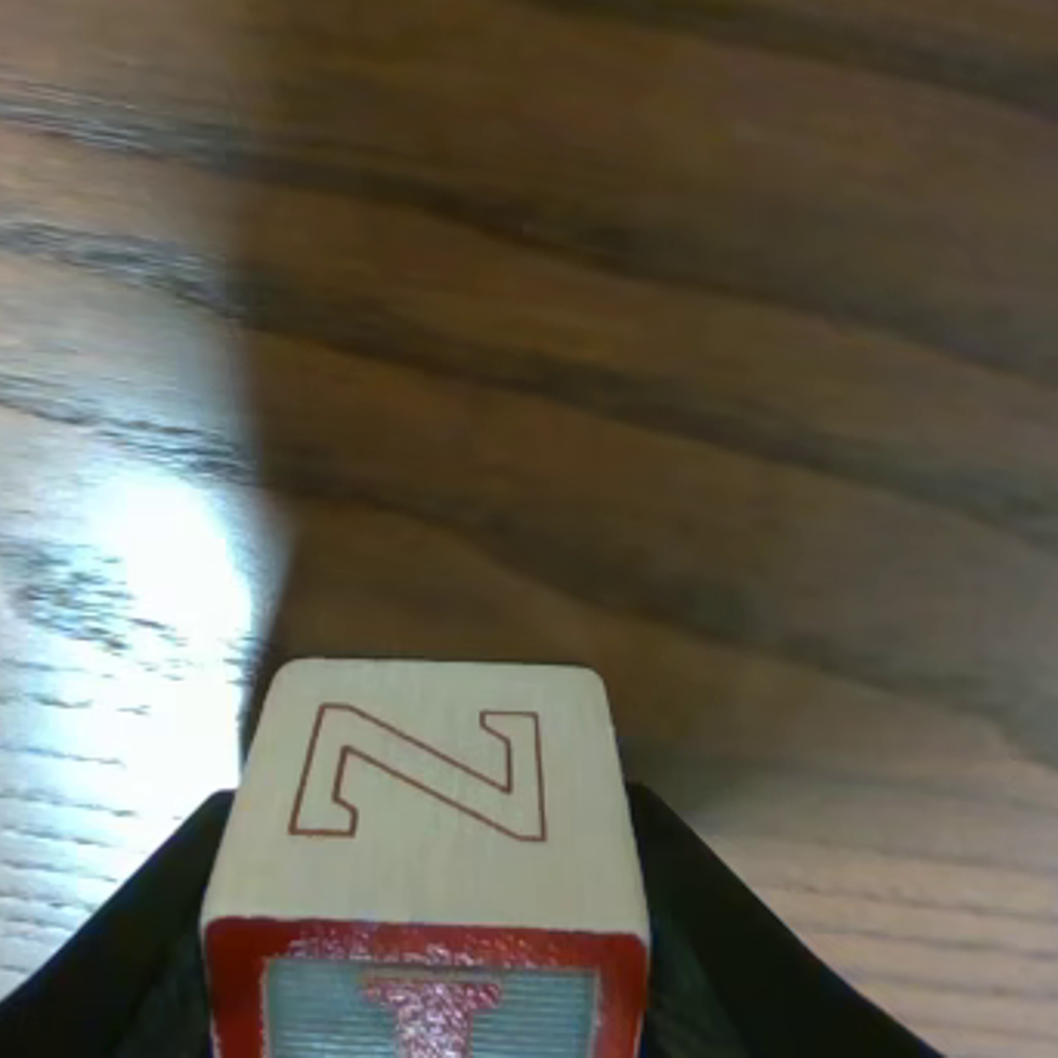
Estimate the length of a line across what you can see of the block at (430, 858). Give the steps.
True size ≈ 3.0 cm
Endpoints: (218, 858), (635, 858)
Size in pixels = 635 - 218 = 417 px
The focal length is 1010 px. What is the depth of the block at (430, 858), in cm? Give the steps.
Depth = focal length × true size / size in pixels = 1010 × 3.0 / 417 = 7.3 cm
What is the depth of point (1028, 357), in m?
0.078
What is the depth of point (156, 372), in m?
0.083
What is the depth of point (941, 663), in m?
0.090
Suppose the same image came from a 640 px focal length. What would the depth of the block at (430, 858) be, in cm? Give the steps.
Depth = focal length × true size / size in pixels = 640 × 3.0 / 417 = 4.6 cm
